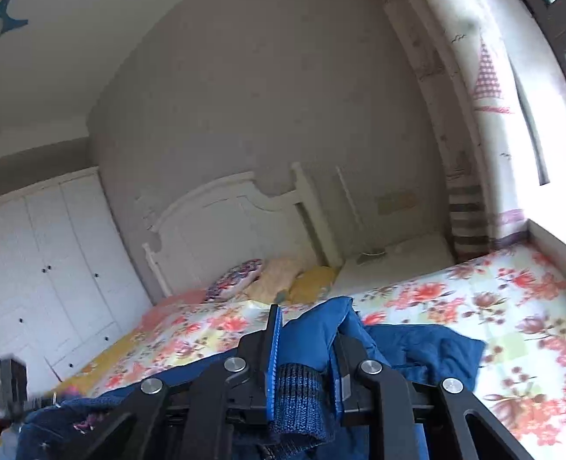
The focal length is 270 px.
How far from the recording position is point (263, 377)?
7.2 centimetres

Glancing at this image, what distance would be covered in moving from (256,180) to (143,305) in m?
1.87

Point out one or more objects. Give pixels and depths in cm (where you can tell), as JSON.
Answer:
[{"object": "white wardrobe", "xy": [42, 255]}, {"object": "white headboard", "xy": [225, 220], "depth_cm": 166.9}, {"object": "floral bed sheet", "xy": [534, 351]}, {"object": "blue quilted jacket", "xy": [416, 351], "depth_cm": 31.1}]

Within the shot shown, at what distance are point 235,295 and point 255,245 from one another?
0.41m

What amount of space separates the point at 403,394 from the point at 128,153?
2465 millimetres

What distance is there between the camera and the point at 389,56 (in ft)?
3.33

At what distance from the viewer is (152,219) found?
204.1 cm

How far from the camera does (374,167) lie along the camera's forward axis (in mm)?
1232

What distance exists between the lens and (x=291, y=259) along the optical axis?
4.907 feet

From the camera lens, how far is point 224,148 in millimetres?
1562

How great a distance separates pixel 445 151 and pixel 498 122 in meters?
0.49

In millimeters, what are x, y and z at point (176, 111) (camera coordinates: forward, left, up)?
(1647, 756, 839)

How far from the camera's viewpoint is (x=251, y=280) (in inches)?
53.14

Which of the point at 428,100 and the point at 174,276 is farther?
the point at 174,276

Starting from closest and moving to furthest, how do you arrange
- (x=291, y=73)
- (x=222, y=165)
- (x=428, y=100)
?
1. (x=428, y=100)
2. (x=291, y=73)
3. (x=222, y=165)

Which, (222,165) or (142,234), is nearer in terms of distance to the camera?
(222,165)

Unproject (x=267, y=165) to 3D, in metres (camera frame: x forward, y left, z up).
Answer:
(1.471, 0.091, 0.366)

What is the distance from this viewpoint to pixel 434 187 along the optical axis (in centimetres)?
112.8
